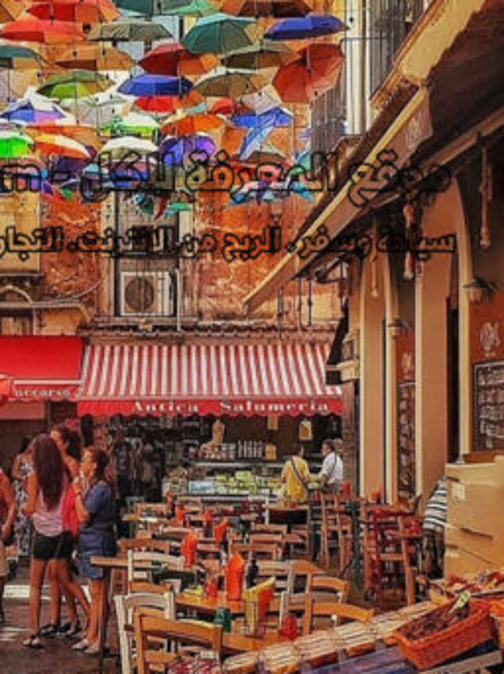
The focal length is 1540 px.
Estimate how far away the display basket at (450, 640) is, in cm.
452.7
